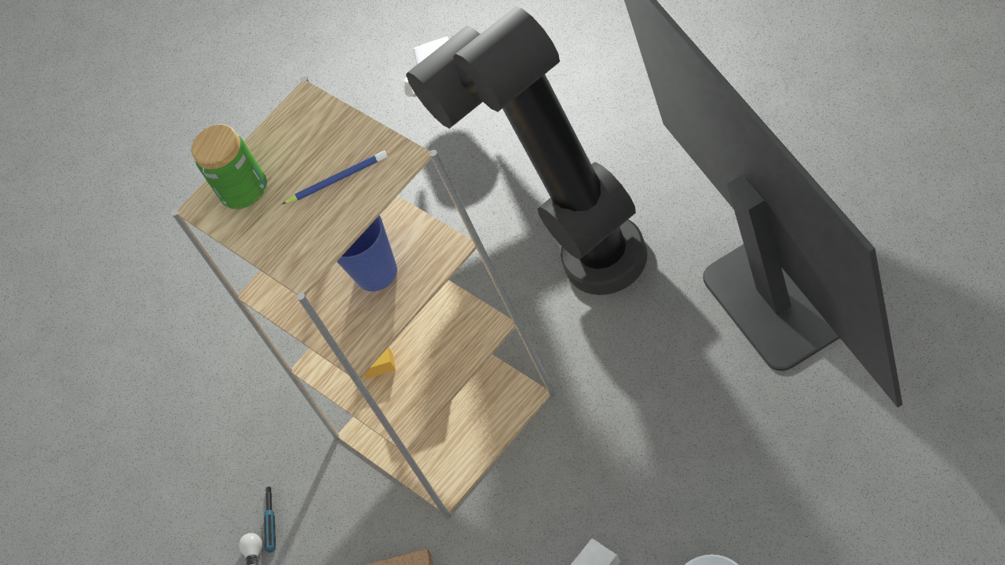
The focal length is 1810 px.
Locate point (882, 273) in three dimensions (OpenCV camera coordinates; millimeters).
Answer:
(552, -13, 2632)

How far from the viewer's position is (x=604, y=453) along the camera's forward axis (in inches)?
102.10

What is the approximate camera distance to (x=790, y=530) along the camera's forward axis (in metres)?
2.45

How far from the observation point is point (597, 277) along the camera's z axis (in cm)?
271.8

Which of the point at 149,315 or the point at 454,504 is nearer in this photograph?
the point at 454,504

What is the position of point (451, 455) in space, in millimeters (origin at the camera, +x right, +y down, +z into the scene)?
(-74, 254, 2652)

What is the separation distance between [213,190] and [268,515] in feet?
2.15

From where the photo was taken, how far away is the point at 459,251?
234.8 centimetres

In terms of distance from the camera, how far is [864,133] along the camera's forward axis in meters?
2.77

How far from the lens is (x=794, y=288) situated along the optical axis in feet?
8.68

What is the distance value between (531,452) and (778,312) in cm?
41.2

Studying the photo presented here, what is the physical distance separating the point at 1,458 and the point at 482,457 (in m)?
0.80

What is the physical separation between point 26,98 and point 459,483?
123.5 centimetres

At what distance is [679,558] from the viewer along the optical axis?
247.4 centimetres

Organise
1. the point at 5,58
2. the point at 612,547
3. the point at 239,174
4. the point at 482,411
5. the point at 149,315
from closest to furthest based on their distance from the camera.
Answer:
the point at 239,174
the point at 612,547
the point at 482,411
the point at 149,315
the point at 5,58

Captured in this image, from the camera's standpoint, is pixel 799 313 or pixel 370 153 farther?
pixel 799 313

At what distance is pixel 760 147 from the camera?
89.67 inches

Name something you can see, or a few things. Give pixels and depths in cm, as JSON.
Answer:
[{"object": "screwdriver", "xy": [269, 523], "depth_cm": 265.9}, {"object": "pen", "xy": [338, 176], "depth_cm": 219.6}]
